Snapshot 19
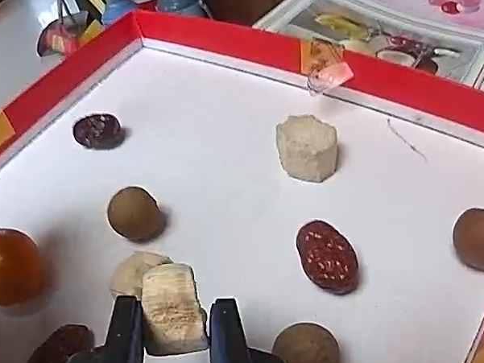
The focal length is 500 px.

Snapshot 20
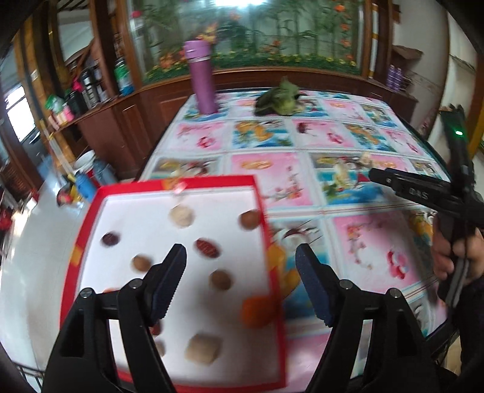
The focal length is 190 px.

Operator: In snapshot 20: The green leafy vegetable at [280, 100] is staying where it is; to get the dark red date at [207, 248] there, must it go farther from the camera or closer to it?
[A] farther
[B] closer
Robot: A
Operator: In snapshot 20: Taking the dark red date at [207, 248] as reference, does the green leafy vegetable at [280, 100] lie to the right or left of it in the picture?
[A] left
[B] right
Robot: B
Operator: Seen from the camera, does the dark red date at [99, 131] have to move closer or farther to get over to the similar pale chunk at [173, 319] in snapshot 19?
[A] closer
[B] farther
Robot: A
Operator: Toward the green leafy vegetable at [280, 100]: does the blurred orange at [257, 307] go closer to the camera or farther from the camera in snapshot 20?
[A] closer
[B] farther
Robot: B
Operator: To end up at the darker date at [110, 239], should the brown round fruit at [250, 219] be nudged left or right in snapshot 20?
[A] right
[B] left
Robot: B
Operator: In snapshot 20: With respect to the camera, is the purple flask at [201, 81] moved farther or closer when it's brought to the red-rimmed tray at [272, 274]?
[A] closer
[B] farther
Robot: A
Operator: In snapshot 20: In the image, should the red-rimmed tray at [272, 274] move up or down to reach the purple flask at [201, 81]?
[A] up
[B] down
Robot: A
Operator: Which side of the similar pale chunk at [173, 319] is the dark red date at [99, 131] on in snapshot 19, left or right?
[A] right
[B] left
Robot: B
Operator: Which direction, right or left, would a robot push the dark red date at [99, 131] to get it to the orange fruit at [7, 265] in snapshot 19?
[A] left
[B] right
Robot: A
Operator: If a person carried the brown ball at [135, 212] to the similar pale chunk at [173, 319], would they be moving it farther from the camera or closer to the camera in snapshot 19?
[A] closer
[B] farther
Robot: A
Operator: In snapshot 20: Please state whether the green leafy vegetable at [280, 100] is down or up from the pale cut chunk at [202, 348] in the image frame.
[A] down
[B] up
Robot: B
